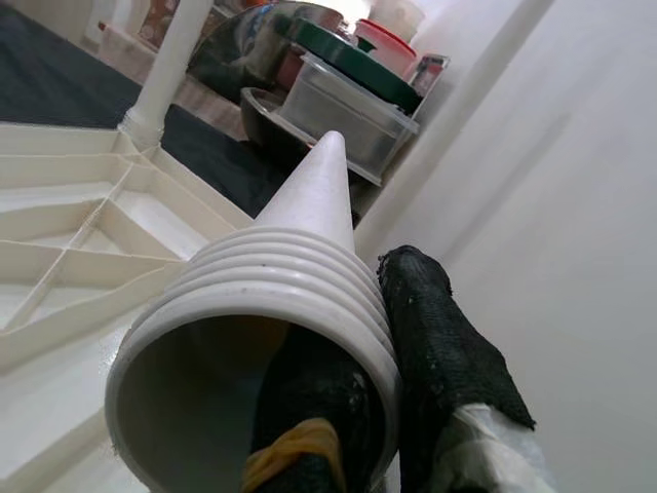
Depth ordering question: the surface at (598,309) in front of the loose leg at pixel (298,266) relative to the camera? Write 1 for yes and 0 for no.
0

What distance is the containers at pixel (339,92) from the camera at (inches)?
34.5 in

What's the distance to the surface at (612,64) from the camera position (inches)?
16.9 in

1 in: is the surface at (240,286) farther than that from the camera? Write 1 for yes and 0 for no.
1

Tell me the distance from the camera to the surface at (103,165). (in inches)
18.7 in

